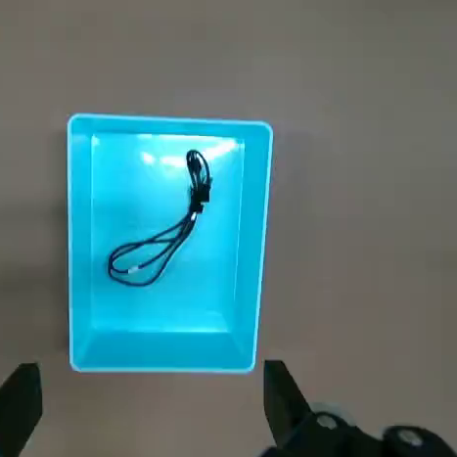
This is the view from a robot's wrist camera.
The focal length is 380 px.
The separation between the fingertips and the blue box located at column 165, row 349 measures 40 centimeters.
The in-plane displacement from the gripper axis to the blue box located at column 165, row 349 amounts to 1 centimeter to the left and 16 centimeters down.
